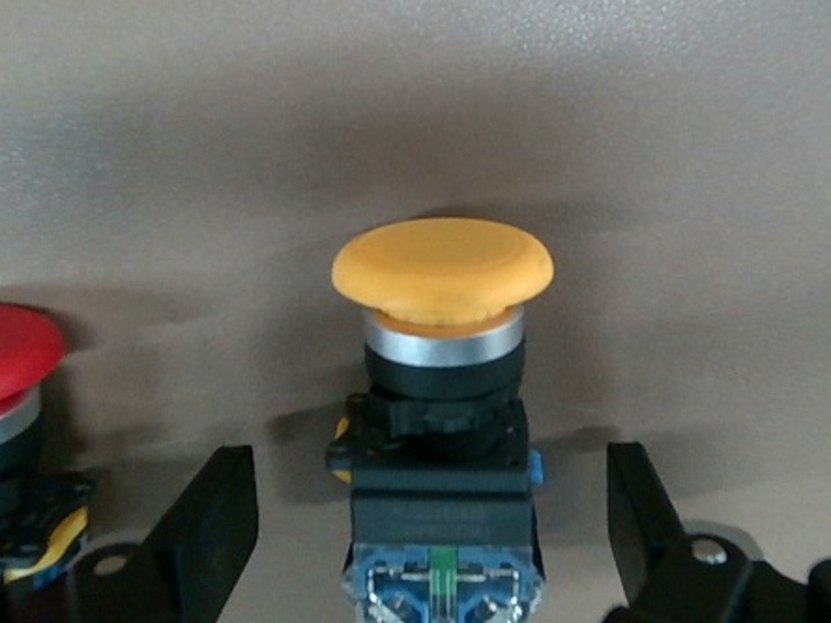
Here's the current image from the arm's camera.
up/down in my cam frame to face the yellow button @ <438, 390>
up

How far to the left or right of where the gripper is pointing is the yellow button @ <438, 390>?
right 0.4 cm

